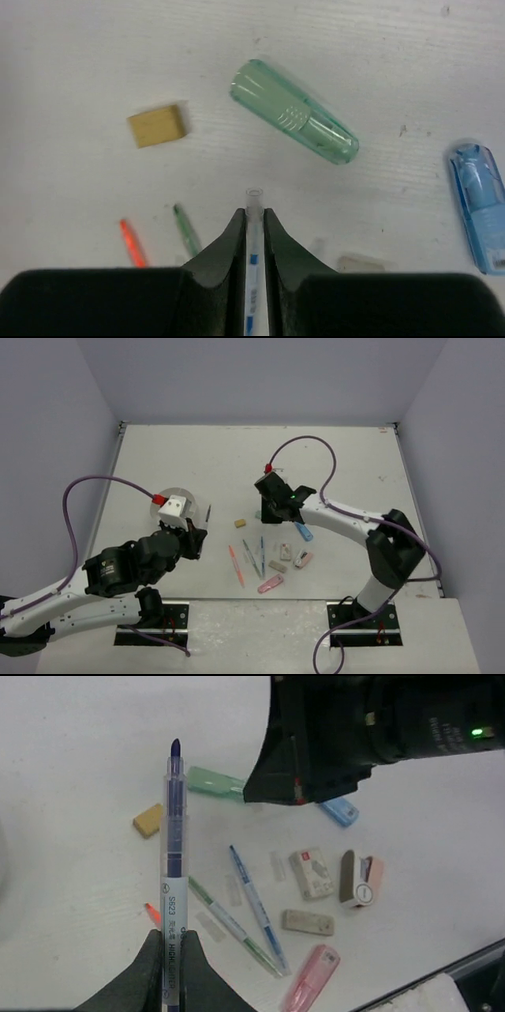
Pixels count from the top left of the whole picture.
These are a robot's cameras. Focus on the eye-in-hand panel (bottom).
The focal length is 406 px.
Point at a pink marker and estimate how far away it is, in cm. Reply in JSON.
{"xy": [310, 978], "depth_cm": 40.3}
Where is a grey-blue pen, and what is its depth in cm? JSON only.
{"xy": [174, 817], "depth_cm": 13.6}
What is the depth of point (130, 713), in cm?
44.7
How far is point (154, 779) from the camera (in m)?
0.43
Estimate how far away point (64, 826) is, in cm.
39.5
